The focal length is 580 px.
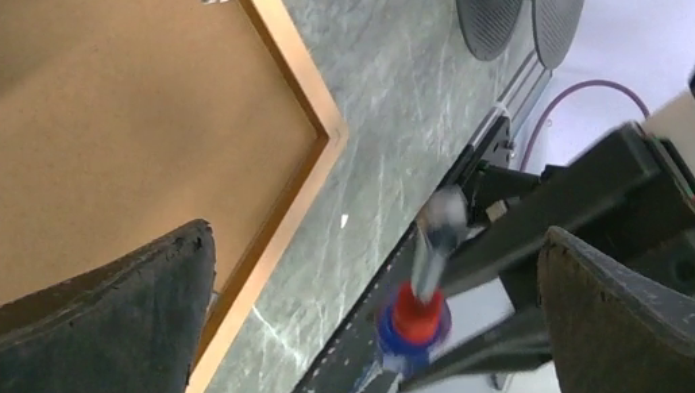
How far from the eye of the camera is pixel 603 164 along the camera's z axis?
20.6 centimetres

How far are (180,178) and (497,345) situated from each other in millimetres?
143

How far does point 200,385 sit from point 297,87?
0.146 metres

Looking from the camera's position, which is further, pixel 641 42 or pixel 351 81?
pixel 641 42

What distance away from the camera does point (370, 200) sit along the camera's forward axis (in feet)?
1.365

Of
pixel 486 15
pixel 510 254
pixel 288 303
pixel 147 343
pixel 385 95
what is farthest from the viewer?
pixel 486 15

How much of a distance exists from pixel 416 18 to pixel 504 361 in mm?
273

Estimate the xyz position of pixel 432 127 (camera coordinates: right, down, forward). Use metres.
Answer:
(0.071, -0.057, 0.480)

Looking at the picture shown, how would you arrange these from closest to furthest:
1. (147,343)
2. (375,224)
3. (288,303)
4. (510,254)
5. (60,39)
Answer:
(147,343)
(60,39)
(510,254)
(288,303)
(375,224)

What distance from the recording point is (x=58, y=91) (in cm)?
19.6

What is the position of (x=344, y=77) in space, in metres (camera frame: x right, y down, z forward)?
(-0.001, -0.072, 0.352)

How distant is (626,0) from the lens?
634mm

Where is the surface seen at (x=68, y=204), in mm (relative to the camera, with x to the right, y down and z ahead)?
(-95, 2, 209)

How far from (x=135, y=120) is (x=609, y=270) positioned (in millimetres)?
178

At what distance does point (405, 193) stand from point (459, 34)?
0.480 ft

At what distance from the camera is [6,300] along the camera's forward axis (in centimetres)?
19.9

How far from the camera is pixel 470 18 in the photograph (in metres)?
0.490

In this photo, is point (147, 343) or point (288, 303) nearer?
point (147, 343)

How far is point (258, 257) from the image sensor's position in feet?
0.957

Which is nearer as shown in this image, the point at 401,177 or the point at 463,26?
the point at 401,177

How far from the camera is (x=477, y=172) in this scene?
22.25 inches

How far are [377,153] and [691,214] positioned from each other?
24.0 cm

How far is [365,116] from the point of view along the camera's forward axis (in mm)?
383
